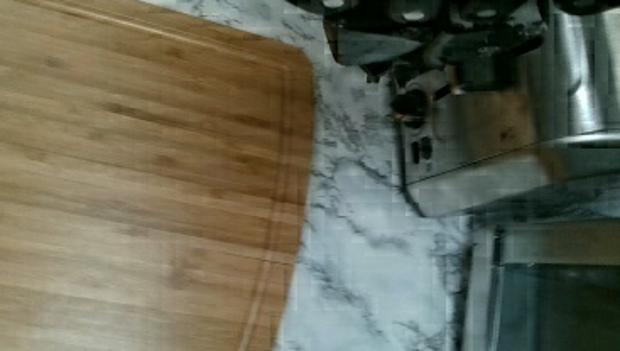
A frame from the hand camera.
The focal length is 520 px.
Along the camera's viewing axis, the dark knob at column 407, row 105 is thirty-eight centimetres out.
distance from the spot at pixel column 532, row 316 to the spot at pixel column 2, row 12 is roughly forty-three centimetres
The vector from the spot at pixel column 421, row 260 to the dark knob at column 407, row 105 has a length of thirteen centimetres.
